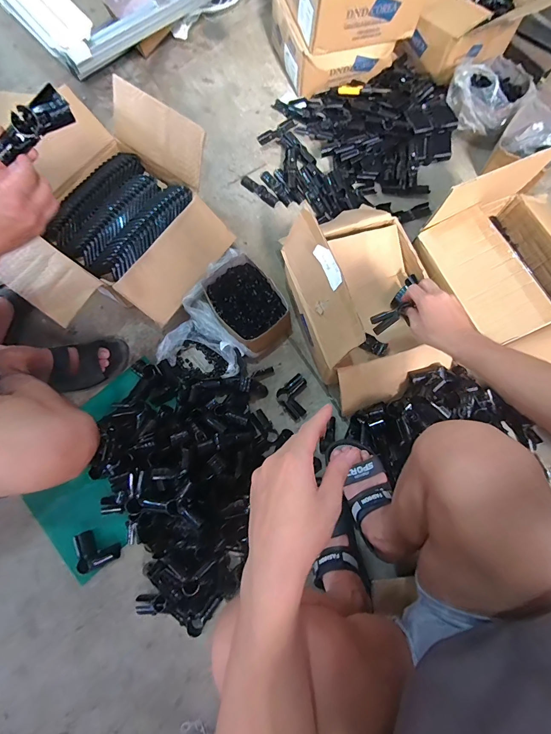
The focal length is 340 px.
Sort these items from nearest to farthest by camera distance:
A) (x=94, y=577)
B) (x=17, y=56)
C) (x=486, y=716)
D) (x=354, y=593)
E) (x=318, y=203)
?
1. (x=486, y=716)
2. (x=354, y=593)
3. (x=94, y=577)
4. (x=318, y=203)
5. (x=17, y=56)

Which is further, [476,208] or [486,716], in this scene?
[476,208]

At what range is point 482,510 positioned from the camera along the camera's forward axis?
1.152 feet

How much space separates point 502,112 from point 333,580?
1.205 metres

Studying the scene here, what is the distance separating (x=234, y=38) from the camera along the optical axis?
112.4 centimetres

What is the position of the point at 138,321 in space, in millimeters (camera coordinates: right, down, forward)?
(-349, -117, 863)

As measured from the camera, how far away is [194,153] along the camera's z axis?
0.765 metres

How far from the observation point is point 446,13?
0.938 m

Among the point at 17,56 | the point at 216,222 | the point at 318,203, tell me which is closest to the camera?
the point at 216,222

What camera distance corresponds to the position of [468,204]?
0.730 m

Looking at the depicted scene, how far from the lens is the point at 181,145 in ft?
2.491

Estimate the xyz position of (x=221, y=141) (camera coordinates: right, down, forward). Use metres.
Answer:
(-0.163, -0.676, 1.015)

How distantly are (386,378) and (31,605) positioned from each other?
34.97 inches

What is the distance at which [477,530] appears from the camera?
358 mm

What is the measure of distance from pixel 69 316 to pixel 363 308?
647 mm

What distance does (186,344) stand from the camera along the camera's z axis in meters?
0.840

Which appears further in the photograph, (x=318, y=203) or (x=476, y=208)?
(x=318, y=203)

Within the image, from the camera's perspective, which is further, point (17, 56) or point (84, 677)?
point (17, 56)

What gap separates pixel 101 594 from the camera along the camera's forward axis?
707 mm

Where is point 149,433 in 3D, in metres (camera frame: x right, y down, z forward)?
(-0.261, 0.138, 0.703)

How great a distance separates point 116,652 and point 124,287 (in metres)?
0.758

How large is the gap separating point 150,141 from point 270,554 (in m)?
0.896

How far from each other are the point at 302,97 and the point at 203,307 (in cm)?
76.0
